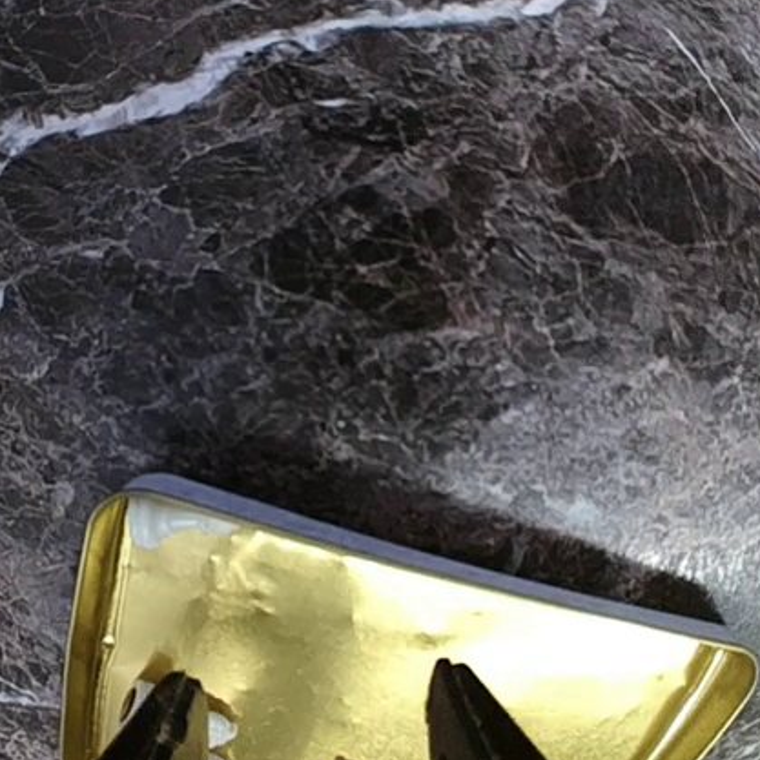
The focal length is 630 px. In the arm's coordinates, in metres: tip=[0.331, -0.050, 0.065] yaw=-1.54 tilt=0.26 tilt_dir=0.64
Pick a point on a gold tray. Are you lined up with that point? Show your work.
Gold tray: pixel (312, 627)
Where the gripper would land: (346, 564)
Offset right in the image: about -0.009 m
Offset up in the image: about -0.023 m
Image right, in the arm's axes = (cos(yaw), sin(yaw)) = (cos(-1.54), sin(-1.54)) = (0.031, -1.000)
Image up, in the arm's axes = (-sin(yaw), cos(yaw)) = (1.000, 0.031)
Move = offset right * image right + offset up * image up = -0.009 * (0.031, -1.000) + (-0.023) * (1.000, 0.031) = (-0.023, 0.008) m
Goal = tip + move = (0.331, -0.050) + (-0.023, 0.008) = (0.308, -0.042) m
Length of the move = sqrt((-0.023)^2 + 0.008^2) = 0.024 m
Lined up (within 0.02 m)? 0.024 >= 0.02, so no
